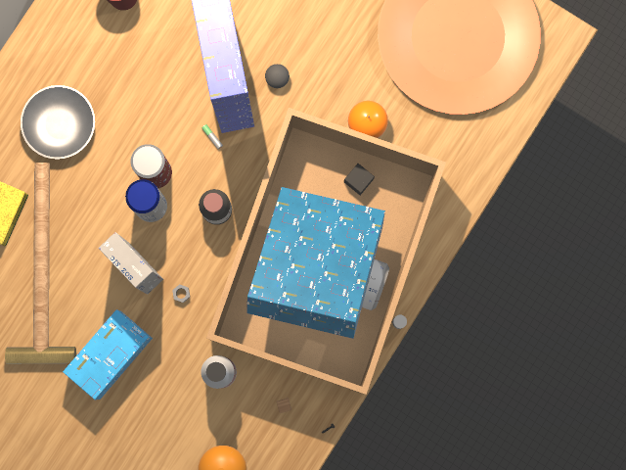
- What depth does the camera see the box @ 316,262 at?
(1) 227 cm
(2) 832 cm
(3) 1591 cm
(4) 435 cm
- 1
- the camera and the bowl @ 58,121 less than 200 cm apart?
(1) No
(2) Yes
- 1
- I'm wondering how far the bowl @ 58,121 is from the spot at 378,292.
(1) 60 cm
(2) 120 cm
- 1
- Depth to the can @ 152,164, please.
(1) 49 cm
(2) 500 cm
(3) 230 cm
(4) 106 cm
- 3
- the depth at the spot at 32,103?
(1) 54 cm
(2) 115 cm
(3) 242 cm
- 3
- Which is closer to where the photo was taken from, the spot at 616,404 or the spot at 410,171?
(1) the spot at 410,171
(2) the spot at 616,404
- 1
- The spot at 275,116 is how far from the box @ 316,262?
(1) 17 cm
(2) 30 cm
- 2
